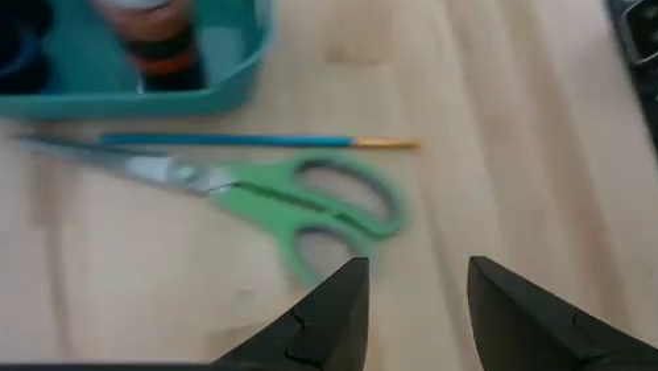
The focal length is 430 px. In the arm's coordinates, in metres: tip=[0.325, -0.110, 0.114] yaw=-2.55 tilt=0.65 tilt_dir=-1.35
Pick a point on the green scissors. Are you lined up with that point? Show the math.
Green scissors: pixel (256, 189)
Where the gripper would land if lowered vertically: (339, 289)
Offset right in the image ≈ -0.046 m
Offset up in the image ≈ 0.051 m
Image right, in the arm's axes = (cos(yaw), sin(yaw)) = (cos(-2.55), sin(-2.55)) = (-0.830, -0.558)
Image up, in the arm's axes = (-sin(yaw), cos(yaw)) = (0.558, -0.830)
Move = offset right × image right + offset up × image up = -0.046 × (-0.830, -0.558) + 0.051 × (0.558, -0.830) = (0.067, -0.017) m
New position = tip + move = (0.325, -0.110) + (0.067, -0.017) = (0.392, -0.127) m
Length of the move = √(0.067² + (-0.017)²) = 0.069 m
Lined up (within 0.02 m)? 0.069 ≥ 0.02, so no
